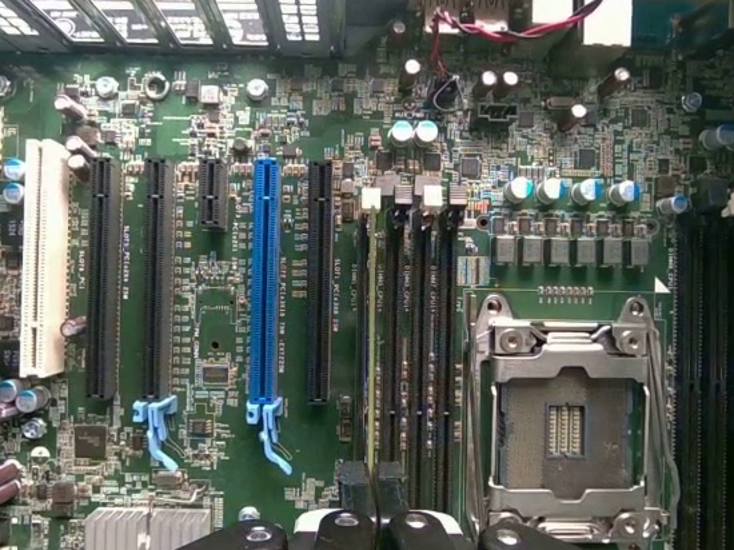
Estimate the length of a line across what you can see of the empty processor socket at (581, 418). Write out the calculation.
Real size ~ 6.1 cm
Edge pixels: (488, 423), (641, 416)
Size in pixels = sqrt((641 - 488)**2 + (423 - 416)**2) = 153 px
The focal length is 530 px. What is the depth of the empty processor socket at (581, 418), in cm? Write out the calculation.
Depth = focal length * real size / size in pixels = 530 * 6.1 / 153 = 21.1 cm
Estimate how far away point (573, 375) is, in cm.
20.1
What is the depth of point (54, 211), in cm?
19.4
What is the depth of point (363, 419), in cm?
20.1
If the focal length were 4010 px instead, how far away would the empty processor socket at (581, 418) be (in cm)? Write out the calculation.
Depth = focal length * real size / size in pixels = 4010 * 6.1 / 153 = 159.9 cm
